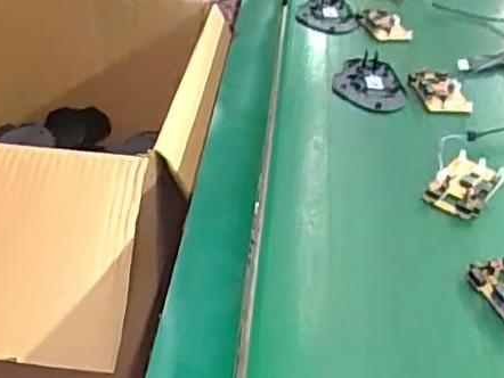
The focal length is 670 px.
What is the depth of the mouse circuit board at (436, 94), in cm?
69.8
